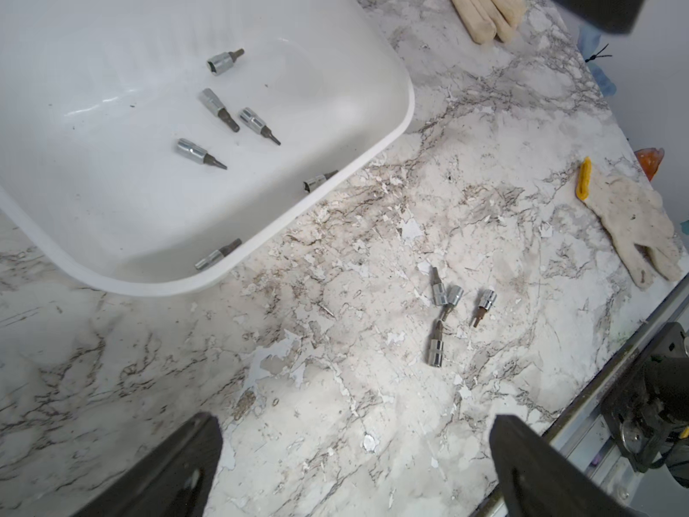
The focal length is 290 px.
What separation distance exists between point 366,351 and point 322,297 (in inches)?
2.09

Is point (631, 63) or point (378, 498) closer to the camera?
point (378, 498)

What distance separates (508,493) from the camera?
82mm

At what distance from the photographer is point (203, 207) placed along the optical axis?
212mm

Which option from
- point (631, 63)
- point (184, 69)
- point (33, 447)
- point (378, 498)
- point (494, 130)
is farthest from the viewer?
point (631, 63)

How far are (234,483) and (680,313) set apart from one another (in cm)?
57.2

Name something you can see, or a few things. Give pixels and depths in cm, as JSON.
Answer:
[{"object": "dirtier glove", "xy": [634, 224], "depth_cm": 39.4}]

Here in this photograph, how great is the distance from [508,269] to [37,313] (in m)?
0.37

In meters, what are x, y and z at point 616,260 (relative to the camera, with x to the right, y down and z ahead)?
(0.358, 0.002, 0.368)

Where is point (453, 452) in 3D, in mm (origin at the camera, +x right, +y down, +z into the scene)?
(88, 147, 229)

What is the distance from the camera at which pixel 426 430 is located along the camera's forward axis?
0.23 m

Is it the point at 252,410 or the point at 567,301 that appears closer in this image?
the point at 252,410

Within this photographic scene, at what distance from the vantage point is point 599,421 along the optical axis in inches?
11.18

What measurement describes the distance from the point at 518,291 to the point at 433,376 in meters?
0.14

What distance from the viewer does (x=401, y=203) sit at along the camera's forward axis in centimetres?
27.5

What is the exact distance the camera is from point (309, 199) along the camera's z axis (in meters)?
0.17

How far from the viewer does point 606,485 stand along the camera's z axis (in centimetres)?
26.7

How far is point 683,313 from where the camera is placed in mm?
384
